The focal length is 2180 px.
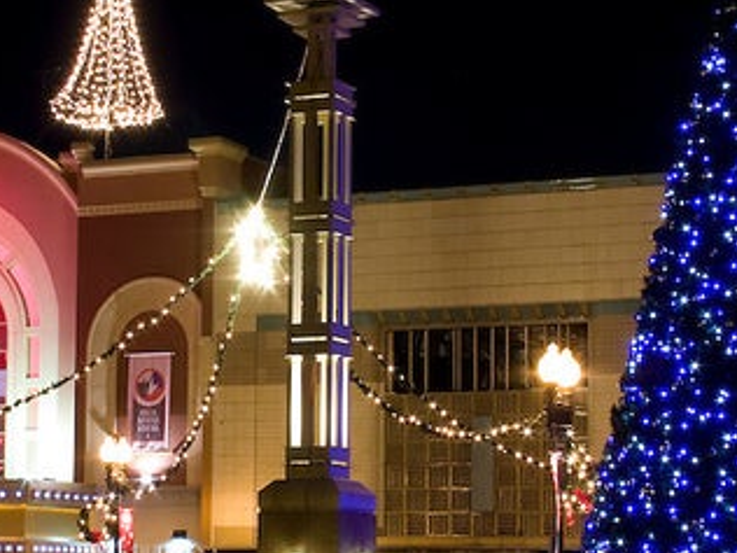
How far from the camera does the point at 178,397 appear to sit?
192 feet

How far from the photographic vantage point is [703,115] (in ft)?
87.0

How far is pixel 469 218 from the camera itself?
2221 inches

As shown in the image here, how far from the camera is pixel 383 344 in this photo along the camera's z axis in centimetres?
5725

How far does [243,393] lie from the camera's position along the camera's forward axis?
57.4m

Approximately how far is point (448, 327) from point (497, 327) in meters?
1.34

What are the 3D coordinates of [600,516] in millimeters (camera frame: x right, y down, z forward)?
(2744, 2846, 25918)

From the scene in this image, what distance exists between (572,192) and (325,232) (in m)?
23.6

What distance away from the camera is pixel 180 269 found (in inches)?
2313

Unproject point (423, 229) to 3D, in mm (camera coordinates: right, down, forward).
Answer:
(1421, -1212, 56845)

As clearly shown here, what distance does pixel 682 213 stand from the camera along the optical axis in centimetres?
2633

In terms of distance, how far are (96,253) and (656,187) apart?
51.3 ft

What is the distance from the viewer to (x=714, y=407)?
25410mm

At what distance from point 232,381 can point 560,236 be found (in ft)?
31.3

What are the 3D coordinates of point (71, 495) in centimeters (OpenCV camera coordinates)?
(-789, 582, 5734)

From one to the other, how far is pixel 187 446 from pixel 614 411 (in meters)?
30.2

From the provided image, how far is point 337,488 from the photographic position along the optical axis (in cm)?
3135

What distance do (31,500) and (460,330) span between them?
12036 millimetres
